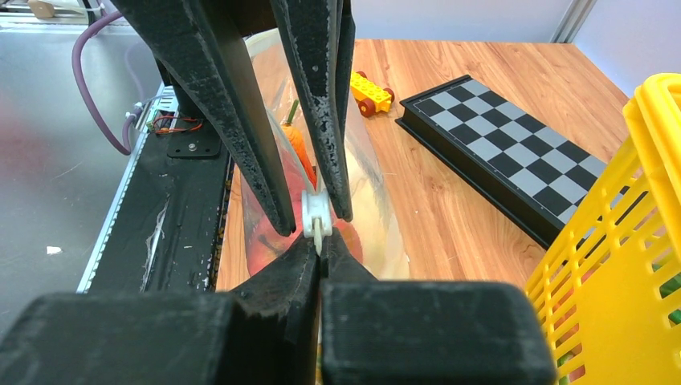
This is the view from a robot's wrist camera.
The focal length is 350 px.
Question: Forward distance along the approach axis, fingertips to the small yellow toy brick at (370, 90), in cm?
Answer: About 39.9cm, forward only.

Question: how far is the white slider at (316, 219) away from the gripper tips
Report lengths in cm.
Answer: 2.4cm.

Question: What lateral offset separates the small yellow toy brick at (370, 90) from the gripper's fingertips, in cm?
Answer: Looks like 5.9cm to the right.

